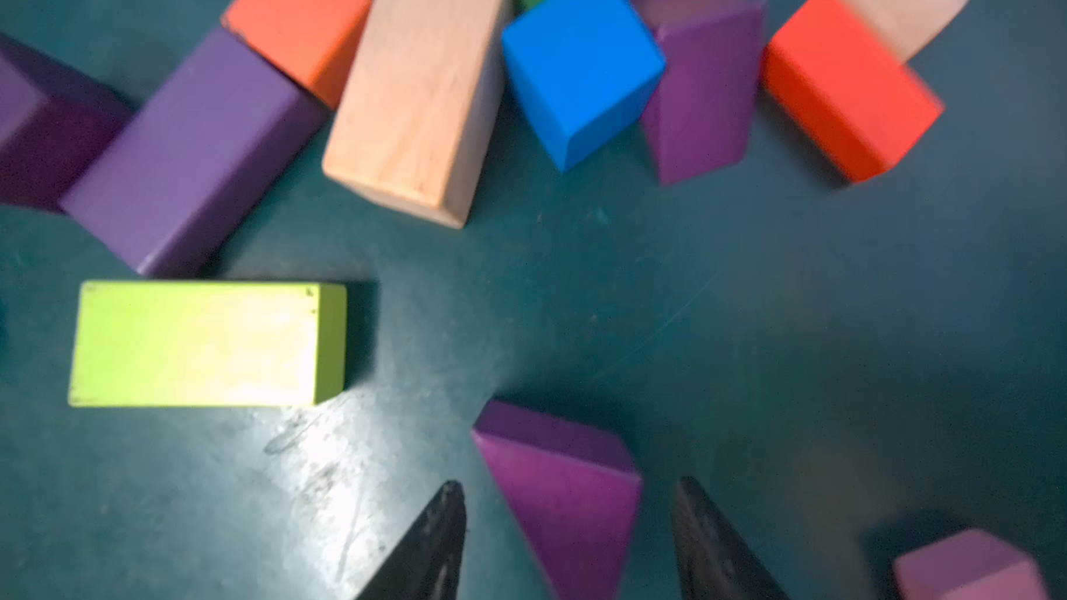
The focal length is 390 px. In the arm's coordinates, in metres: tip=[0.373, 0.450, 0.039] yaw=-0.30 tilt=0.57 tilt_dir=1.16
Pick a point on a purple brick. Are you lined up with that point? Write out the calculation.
Purple brick: pixel (169, 190)
Where the gripper would land: (563, 506)
Offset right in the image ≈ -0.107 m
Offset up in the image ≈ 0.074 m
Image right, in the arm's axes = (cos(yaw), sin(yaw)) = (cos(-0.30), sin(-0.30)) = (0.955, -0.296)
Image up, in the arm's axes = (-sin(yaw), cos(yaw)) = (0.296, 0.955)
Move = offset right × image right + offset up × image up = -0.107 × (0.955, -0.296) + 0.074 × (0.296, 0.955) = (-0.080, 0.102) m
New position = tip + move = (0.373, 0.450) + (-0.080, 0.102) = (0.293, 0.552) m
Length of the move = √((-0.080)² + 0.102²) = 0.130 m
Lined up (within 0.02 m)? 0.130 ≥ 0.02, so no
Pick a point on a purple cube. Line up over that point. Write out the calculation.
Purple cube: pixel (970, 584)
Where the gripper would land: (563, 506)
Offset right in the image ≈ 0.111 m
Offset up in the image ≈ -0.024 m
Image right, in the arm's axes = (cos(yaw), sin(yaw)) = (cos(-0.30), sin(-0.30)) = (0.955, -0.296)
Image up, in the arm's axes = (-sin(yaw), cos(yaw)) = (0.296, 0.955)
Move = offset right × image right + offset up × image up = 0.111 × (0.955, -0.296) + (-0.024) × (0.296, 0.955) = (0.099, -0.056) m
New position = tip + move = (0.373, 0.450) + (0.099, -0.056) = (0.472, 0.394) m
Length of the move = √(0.099² + (-0.056)²) = 0.114 m
Lined up before moving (within 0.02 m)? 0.114 ≥ 0.02, so no
